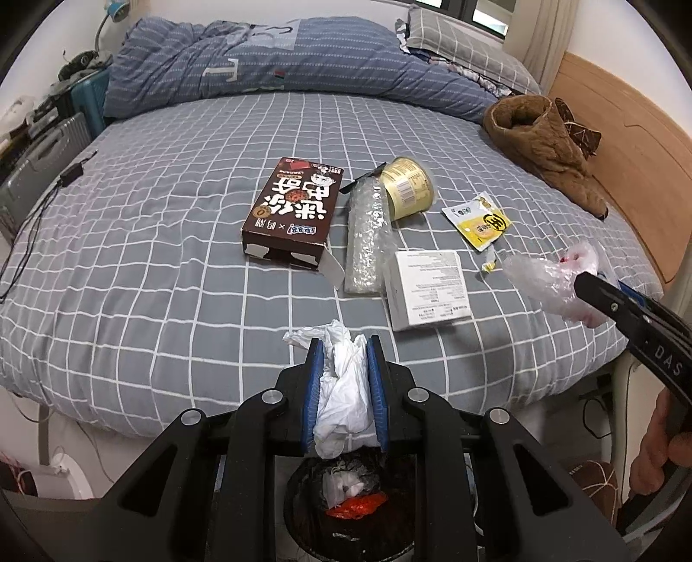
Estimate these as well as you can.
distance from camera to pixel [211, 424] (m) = 0.065
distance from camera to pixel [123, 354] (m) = 0.200
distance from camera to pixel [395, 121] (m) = 0.652
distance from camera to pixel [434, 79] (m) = 0.692
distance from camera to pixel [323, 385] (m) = 0.099
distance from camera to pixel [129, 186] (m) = 0.355
